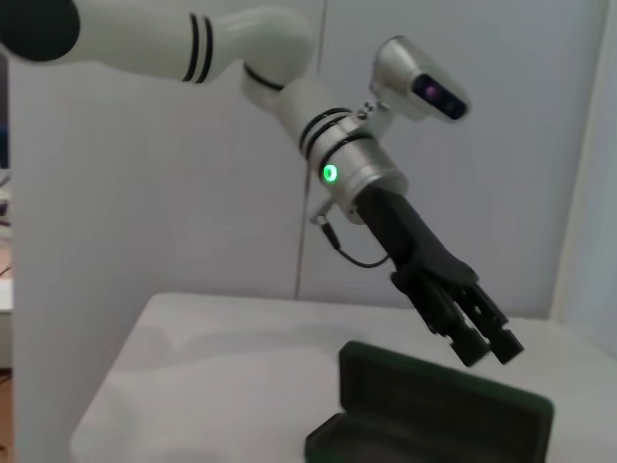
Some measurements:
Prompt: How far does point <235, 319> lie from the point of view of this shot?
Response: The camera depth at point <235, 319> is 705 millimeters.

Prompt: Quick one: depth of point <581, 359>?
Response: From the lens, point <581, 359> is about 697 millimeters away.

Prompt: Roughly how much farther back than point <145, 345> is point <443, 149>?
Response: Point <443, 149> is more remote from the camera than point <145, 345> by 173 millimeters.

Prompt: Please compute the straight-line distance between point <235, 319> and point <145, 345>.
Response: Between point <235, 319> and point <145, 345>, the distance is 127 millimeters.

Prompt: More than 1000 millimeters between the camera and point <522, 96>? Return a boolean.
Response: False

Prompt: Point <93, 338> nearer to the lens than point <239, 441>? Return a boolean.
Response: False

Prompt: What's the as-the-crow-flies distance from point <443, 149> to point <239, 441>?
Response: The segment joining point <443, 149> and point <239, 441> has a length of 483 millimeters.

